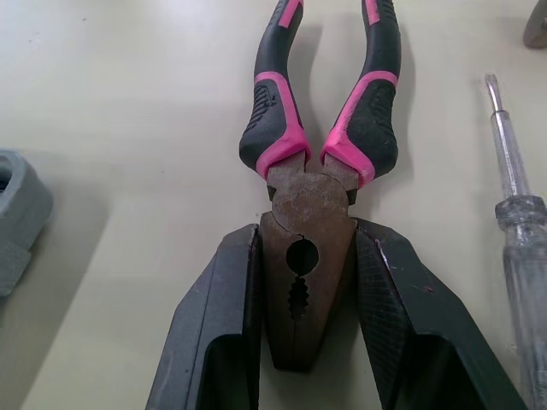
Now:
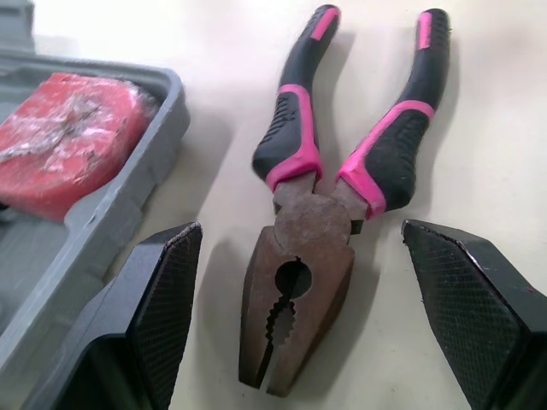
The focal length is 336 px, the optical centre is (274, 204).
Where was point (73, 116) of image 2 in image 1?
out of view
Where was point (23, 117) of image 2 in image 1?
out of view
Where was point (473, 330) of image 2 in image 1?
on the gripper
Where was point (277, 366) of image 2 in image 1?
moved
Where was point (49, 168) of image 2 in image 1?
out of view
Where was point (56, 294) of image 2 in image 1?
out of view
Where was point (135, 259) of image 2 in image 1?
on the gripper
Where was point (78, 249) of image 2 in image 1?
out of view
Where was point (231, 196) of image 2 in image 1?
[89, 294]
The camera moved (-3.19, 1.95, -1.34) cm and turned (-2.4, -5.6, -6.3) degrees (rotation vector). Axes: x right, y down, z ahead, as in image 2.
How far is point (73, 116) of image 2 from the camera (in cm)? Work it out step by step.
Same point in image 1: out of view, so can't triangulate
Estimated depth: about 11.5 cm
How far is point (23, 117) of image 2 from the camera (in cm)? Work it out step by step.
Same point in image 1: out of view, so can't triangulate
Estimated depth: about 11.9 cm
